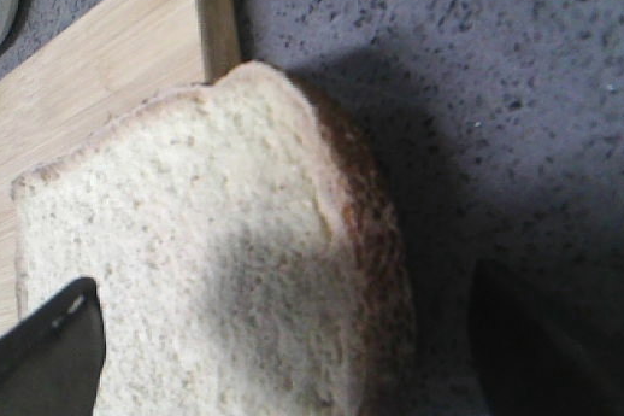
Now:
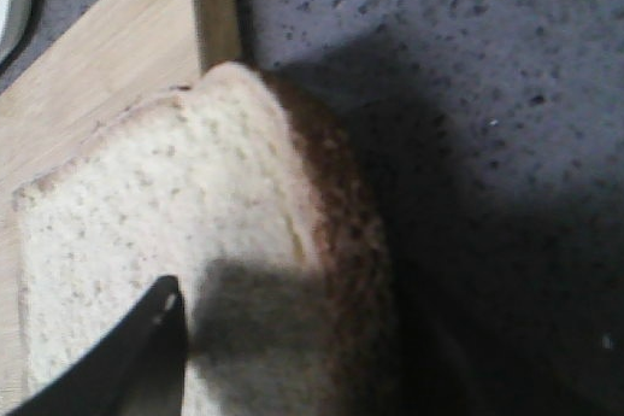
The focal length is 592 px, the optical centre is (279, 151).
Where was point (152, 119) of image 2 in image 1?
[170, 112]
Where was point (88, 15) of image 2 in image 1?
[87, 18]
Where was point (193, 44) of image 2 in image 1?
[198, 48]
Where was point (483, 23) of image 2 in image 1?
[467, 39]
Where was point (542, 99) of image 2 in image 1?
[520, 104]
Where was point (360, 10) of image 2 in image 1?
[355, 24]
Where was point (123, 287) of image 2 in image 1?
[138, 268]
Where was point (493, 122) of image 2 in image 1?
[476, 124]
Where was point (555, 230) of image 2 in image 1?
[528, 215]
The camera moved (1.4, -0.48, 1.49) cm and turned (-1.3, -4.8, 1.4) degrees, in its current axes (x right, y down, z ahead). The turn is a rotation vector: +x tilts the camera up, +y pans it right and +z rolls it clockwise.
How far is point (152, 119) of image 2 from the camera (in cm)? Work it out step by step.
Same point in image 1: (170, 112)
Lens distortion: small
Without the rotation = (170, 112) rotated by (1.3, 4.8, -1.4) degrees = (219, 101)
Disparity in x = 219 − 152 = 67 px
Pixels from centre = 219 − 279 = -60 px
Depth = (focal length × move right − pixels from centre × move ahead) ÷ disparity = (592 × 1.4 − (-60) × 1.49) ÷ 67 = (828.8 − (-89.4)) ÷ 67 = 918.2 ÷ 67 = 13.7 cm
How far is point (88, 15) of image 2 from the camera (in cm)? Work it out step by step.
Same point in image 1: (87, 18)
Lens distortion: small
Without the rotation = (87, 18) rotated by (1.3, 4.8, -1.4) degrees = (136, 11)
Disparity in x = 136 − 88 = 48 px
Pixels from centre = 136 − 279 = -143 px
Depth = (focal length × move right − pixels from centre × move ahead) ÷ disparity = (592 × 1.4 − (-143) × 1.49) ÷ 48 = (828.8 − (-213.07)) ÷ 48 = 1041.87 ÷ 48 = 21.7 cm
